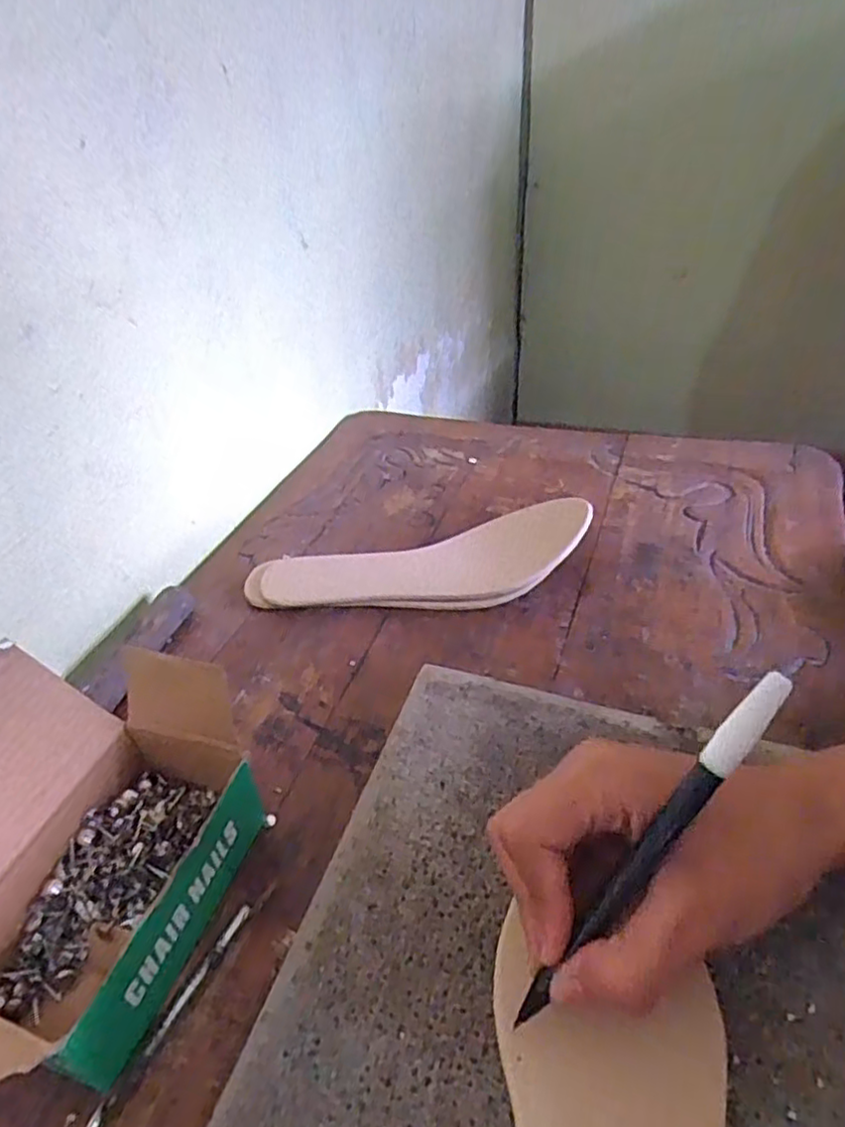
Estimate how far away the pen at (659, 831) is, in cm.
21.9
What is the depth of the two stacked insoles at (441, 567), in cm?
45.5
